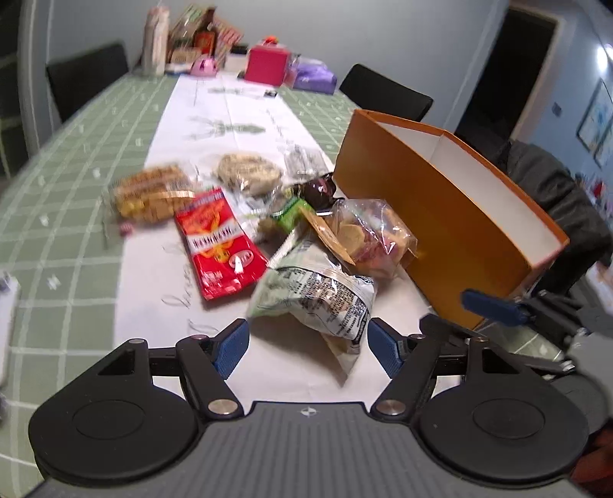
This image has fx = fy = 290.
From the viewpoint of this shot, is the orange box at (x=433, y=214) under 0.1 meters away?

No

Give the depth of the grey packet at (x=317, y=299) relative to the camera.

About 0.198 meters

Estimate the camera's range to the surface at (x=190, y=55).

About 0.779 meters

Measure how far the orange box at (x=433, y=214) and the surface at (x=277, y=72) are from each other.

About 0.732 meters

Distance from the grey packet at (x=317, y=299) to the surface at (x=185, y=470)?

About 0.161 meters

